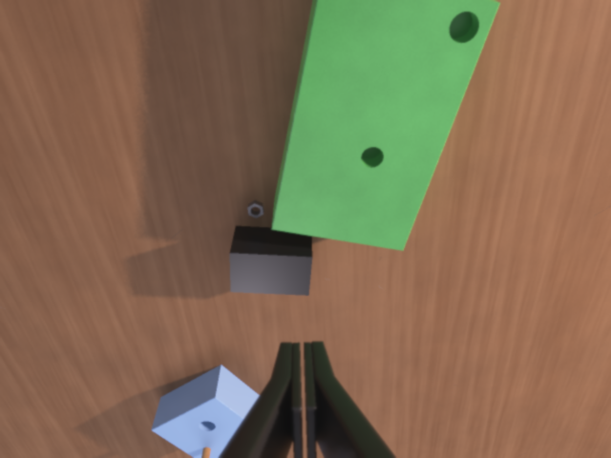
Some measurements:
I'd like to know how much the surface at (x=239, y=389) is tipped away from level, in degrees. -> 90
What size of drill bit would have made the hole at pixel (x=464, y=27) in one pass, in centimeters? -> 1.4
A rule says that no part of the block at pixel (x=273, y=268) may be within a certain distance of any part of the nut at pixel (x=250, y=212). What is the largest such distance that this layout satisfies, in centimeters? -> 1.0
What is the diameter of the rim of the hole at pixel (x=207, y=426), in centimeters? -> 1.4
